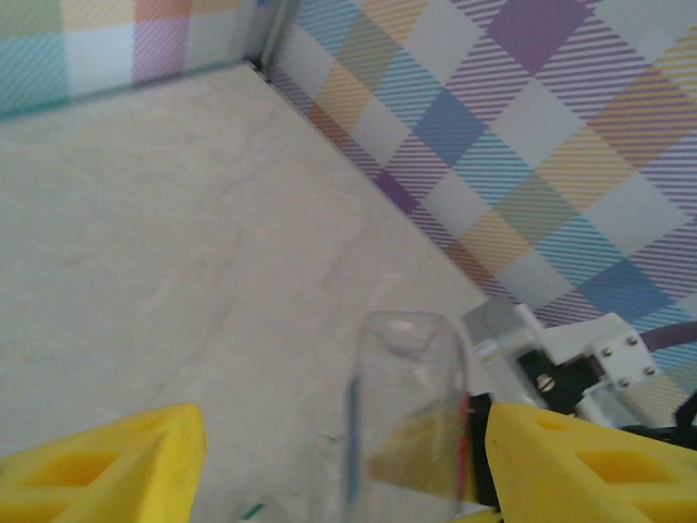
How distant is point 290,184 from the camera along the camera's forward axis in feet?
2.00

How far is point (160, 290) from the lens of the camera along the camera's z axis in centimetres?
44.5

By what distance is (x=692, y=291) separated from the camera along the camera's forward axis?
56.0cm

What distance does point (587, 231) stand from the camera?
599 mm

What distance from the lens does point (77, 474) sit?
0.07 m

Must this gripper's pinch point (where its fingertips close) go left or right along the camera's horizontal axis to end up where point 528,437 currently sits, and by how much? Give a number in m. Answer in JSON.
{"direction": "right", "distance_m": 0.032}

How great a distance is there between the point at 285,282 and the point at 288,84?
43.5cm

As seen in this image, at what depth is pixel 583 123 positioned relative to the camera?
539mm

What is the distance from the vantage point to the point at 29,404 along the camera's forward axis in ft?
1.14

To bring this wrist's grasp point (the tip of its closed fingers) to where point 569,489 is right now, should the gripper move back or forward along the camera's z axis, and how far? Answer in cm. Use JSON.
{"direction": "back", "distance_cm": 3.2}

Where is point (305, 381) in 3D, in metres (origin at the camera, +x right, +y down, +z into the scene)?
(-0.040, 0.129, 0.463)

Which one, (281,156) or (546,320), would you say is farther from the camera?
(546,320)

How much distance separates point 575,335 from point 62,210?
483 mm

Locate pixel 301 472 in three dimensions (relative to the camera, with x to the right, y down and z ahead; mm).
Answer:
(-40, 202, 411)

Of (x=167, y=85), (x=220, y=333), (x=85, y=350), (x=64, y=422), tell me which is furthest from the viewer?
(x=167, y=85)

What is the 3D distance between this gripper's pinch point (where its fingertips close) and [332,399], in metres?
0.39

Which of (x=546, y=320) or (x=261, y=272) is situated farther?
(x=546, y=320)

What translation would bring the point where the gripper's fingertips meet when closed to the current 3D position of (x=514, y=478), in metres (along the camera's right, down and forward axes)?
(0.032, 0.006, -0.013)

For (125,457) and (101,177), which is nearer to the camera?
(125,457)

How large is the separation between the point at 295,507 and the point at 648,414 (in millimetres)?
607

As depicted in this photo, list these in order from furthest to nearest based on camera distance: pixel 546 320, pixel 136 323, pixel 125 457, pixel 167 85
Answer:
pixel 546 320
pixel 167 85
pixel 136 323
pixel 125 457

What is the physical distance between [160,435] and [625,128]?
613 millimetres

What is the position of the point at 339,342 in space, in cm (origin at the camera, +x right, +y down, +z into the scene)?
(-0.4, 9.4, 50.6)

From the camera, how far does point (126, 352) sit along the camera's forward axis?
40.0cm

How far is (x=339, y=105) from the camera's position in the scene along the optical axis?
73.9 cm

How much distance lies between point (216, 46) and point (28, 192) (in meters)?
0.37

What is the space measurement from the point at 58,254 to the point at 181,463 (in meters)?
0.42
